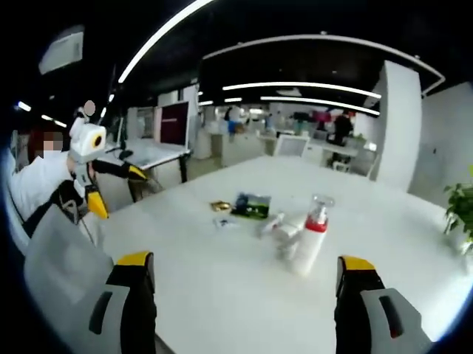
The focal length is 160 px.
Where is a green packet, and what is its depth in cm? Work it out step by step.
Position in the image: (251, 205)
Endpoints: (235, 203), (269, 208)
Apparent size = sqrt((269 - 235)**2 + (208 - 203)**2) = 34 px
Actual size ~ 11.6 cm
Distance from the camera = focal length * actual size / apparent size = 160 * 11.6 / 34 = 54.6 cm
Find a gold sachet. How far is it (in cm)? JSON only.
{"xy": [219, 206], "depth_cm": 51.1}
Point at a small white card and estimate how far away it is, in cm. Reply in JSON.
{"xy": [224, 220], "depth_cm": 43.4}
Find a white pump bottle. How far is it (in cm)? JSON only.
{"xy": [310, 240], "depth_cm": 23.3}
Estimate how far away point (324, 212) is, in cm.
21.8
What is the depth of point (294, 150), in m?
1.896
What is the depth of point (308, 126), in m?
4.282
